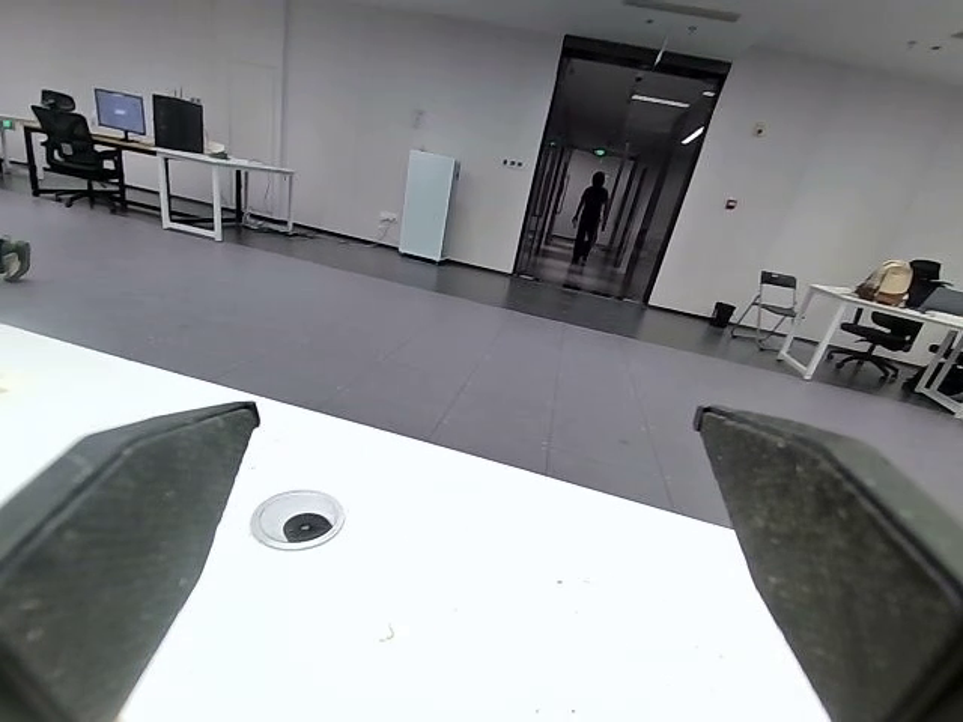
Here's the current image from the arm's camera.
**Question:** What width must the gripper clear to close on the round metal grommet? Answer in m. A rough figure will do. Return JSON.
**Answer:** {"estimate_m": 0.06}

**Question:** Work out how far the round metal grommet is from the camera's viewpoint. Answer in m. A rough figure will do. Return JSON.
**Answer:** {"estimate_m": 0.30}

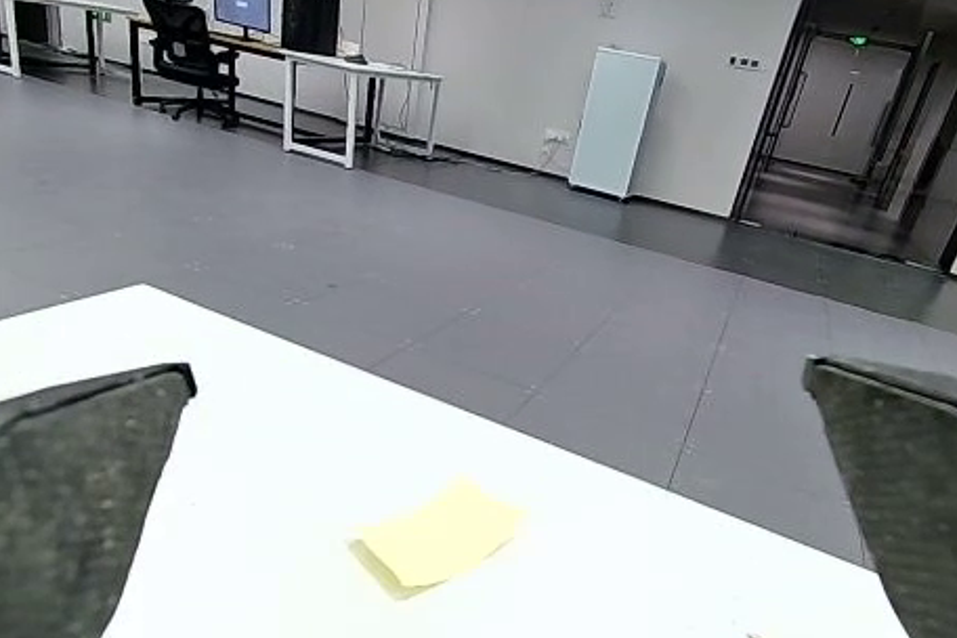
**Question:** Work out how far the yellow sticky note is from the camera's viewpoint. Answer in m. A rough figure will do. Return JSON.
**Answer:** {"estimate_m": 0.34}

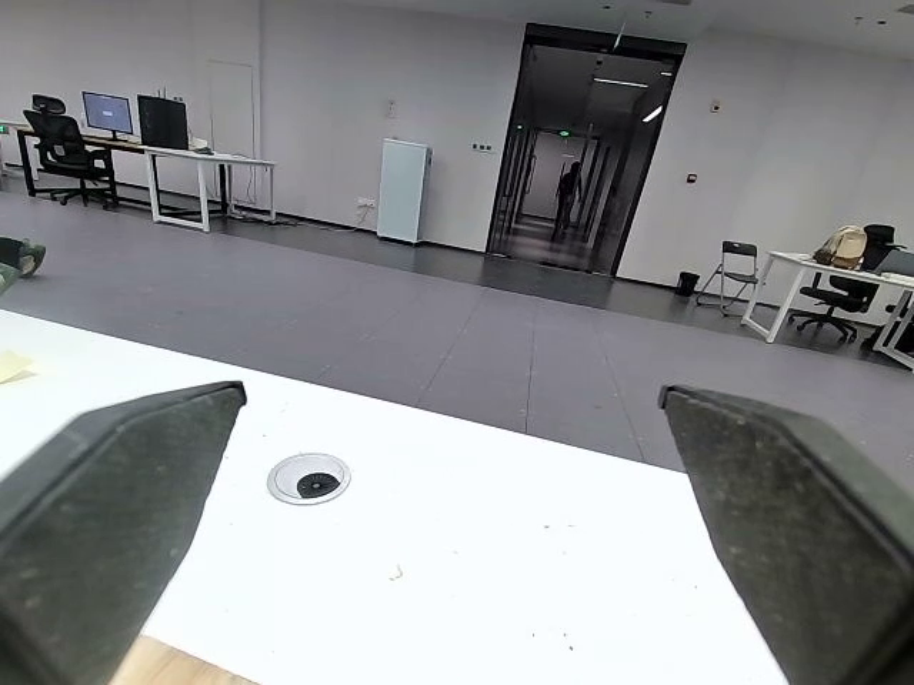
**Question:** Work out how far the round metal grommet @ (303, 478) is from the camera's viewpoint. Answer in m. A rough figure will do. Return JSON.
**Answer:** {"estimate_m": 0.32}

